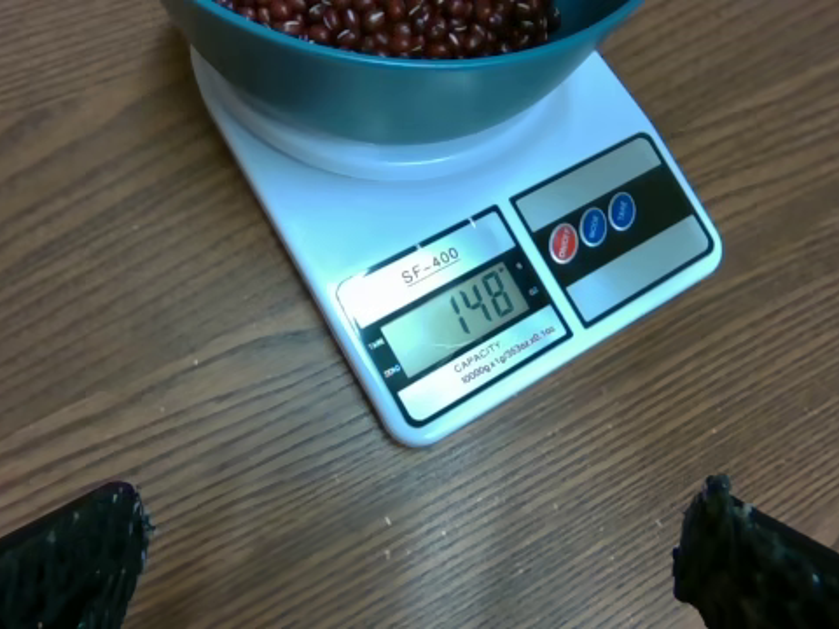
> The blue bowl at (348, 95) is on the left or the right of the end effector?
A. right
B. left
B. left
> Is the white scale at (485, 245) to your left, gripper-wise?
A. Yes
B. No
B. No
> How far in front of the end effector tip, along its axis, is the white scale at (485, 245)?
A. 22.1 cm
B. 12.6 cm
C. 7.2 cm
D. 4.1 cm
B. 12.6 cm
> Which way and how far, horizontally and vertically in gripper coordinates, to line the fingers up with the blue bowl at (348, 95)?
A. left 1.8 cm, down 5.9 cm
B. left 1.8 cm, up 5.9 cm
B. left 1.8 cm, up 5.9 cm
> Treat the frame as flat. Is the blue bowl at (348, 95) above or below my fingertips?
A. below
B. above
B. above
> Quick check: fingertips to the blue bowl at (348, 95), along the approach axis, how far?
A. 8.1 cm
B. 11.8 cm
A. 8.1 cm
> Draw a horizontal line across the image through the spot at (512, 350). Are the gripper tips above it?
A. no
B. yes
A. no
